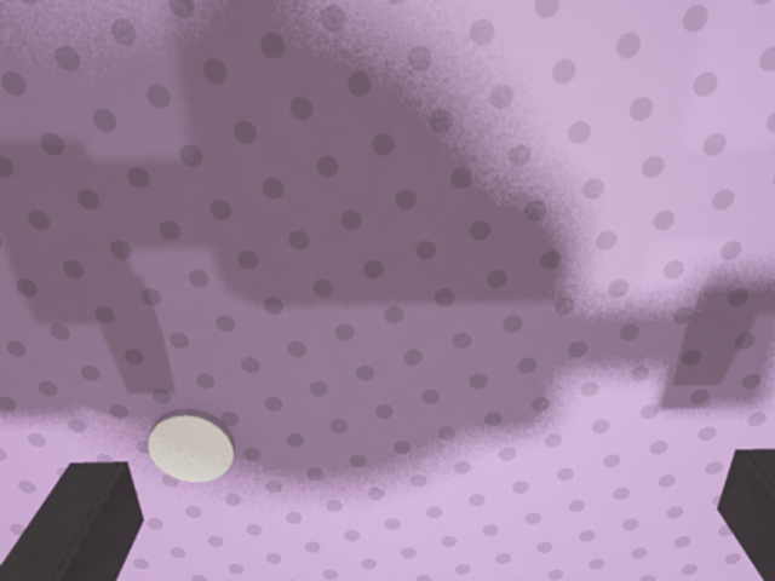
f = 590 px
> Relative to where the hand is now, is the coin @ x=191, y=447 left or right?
Relative to the end effector, the coin @ x=191, y=447 falls on the left.
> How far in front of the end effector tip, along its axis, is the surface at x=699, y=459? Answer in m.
The approach depth from the fingertips to the surface at x=699, y=459 is about 0.03 meters.
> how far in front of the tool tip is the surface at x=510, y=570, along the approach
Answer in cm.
The approach depth from the fingertips to the surface at x=510, y=570 is about 3 centimeters.
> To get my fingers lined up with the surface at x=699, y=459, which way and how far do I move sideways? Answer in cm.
Relative to the jaws, the side-to-side position of the surface at x=699, y=459 is 7 centimeters to the right.
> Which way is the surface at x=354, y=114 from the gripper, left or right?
In this image, the surface at x=354, y=114 sits on the gripper's left.
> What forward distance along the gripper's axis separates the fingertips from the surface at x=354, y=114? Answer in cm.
The approach-axis offset between the TCP and the surface at x=354, y=114 is 3 centimeters.
